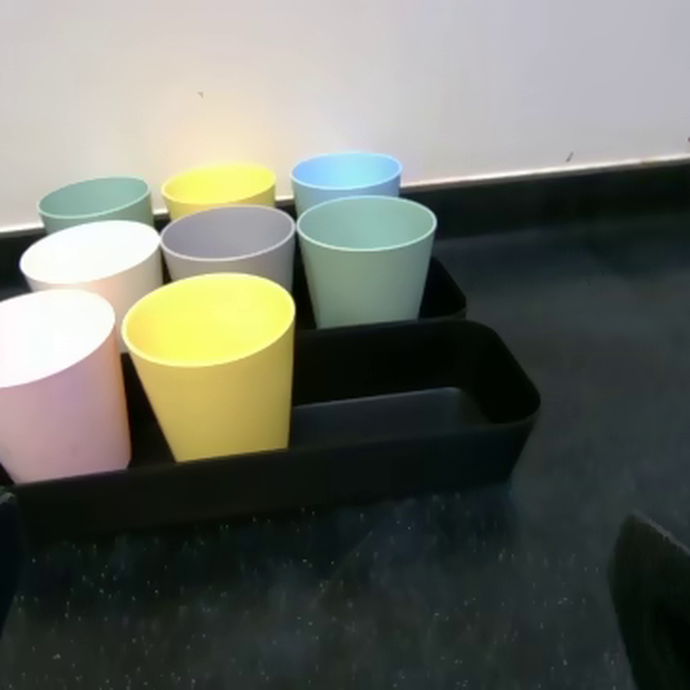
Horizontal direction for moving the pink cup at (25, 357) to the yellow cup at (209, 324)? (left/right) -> right
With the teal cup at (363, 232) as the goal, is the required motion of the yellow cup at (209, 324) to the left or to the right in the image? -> right
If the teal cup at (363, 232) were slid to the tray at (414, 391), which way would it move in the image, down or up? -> down
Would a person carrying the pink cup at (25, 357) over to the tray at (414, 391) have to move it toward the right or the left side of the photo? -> right
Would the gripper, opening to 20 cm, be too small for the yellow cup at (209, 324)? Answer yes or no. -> no
